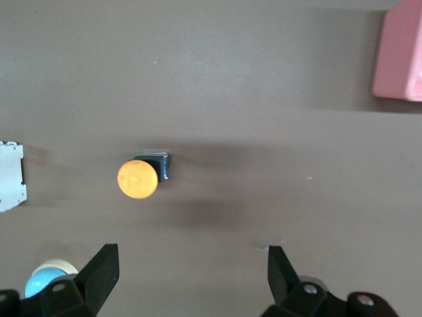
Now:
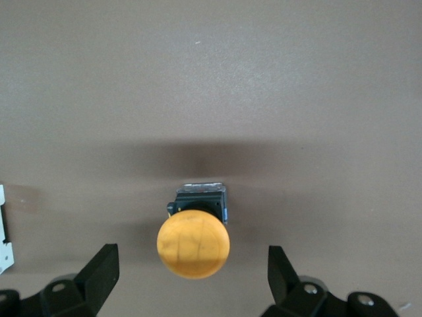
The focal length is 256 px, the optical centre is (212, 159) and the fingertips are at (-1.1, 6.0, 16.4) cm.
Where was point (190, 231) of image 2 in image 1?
[135, 171]
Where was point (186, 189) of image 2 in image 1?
[142, 154]
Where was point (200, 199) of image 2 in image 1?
[149, 159]
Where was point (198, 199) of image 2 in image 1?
[147, 159]
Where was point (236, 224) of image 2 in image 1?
[175, 179]
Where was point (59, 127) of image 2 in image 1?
[62, 110]
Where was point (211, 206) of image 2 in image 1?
[154, 163]
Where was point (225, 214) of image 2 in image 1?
[163, 170]
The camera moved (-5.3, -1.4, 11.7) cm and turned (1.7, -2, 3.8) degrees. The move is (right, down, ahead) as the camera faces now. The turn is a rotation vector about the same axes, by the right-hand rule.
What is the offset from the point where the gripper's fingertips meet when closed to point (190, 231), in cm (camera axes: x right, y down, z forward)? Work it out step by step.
Same point in image 1: (135, 171)
Lens distortion: small
Without the rotation = (135, 171) rotated by (-1.7, 2, -3.8) degrees = (146, 183)
Shift in y = 183 - 231 = -48 px
Pixels from centre = 183 - 159 = 24 px
Depth = (focal length * move down - pixels from centre * move ahead) / shift = (256 * (-1.4) - 24 * 11.7) / (-48) = (-358.4 - 280.8) / (-48) = -639.2 / (-48) = 13.3 cm
Right of the camera = (x - centre x) * depth / focal length = (190 - 212) * 13.3 / 256 = -1.1 cm
Down from the camera = (y - centre y) * depth / focal length = (231 - 159) * 13.3 / 256 = 3.7 cm
From the fingertips = (right, down, depth) - fingertips = (-1.1, 3.7, 13.3) - (-1.1, 6.0, 16.4) = (0.0, -2.3, -3.1) cm
Is that point where the fingertips would close? no
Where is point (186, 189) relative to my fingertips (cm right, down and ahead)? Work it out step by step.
Same point in image 1: (142, 154)
Lens distortion: small
Without the rotation = (142, 154) rotated by (-1.7, 2, -3.8) degrees = (152, 166)
Shift in x = 152 - 186 = -34 px
Pixels from centre = 152 - 212 = -60 px
Depth = (focal length * move right - pixels from centre * move ahead) / shift = (256 * (-5.3) - (-60) * 11.7) / (-34) = (-1356.8 - (-702)) / (-34) = -654.8 / (-34) = 19.3 cm
Right of the camera = (x - centre x) * depth / focal length = (186 - 212) * 19.3 / 256 = -2.0 cm
Down from the camera = (y - centre y) * depth / focal length = (189 - 159) * 19.3 / 256 = 2.3 cm
From the fingertips = (right, down, depth) - fingertips = (-2.0, 2.3, 19.3) - (-1.1, 6.0, 16.4) = (-0.9, -3.7, 2.9) cm
Is that point where the fingertips would close? no
